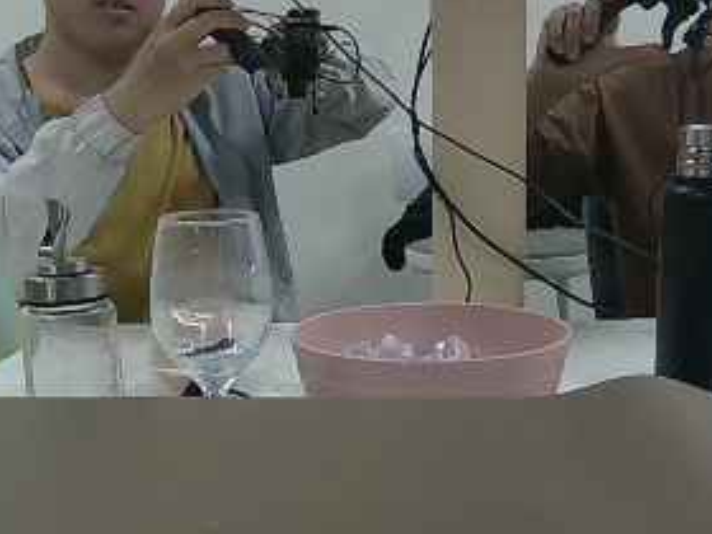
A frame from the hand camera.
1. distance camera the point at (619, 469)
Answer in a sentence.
The camera sees the point at (619, 469) at a depth of 0.52 m.
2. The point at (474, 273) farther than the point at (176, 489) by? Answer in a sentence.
The additional distance from the camera to the point at (474, 273), beyond the point at (176, 489), is 0.72 m.
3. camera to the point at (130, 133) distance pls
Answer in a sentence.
The point at (130, 133) lies at roughly 1.20 m from the camera.
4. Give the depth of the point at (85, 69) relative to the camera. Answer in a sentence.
The depth of the point at (85, 69) is 1.42 m.
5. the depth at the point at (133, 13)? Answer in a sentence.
The camera is separated from the point at (133, 13) by 1.38 m.
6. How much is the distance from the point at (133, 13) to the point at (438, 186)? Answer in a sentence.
The actual distance between the point at (133, 13) and the point at (438, 186) is close to 0.44 m.
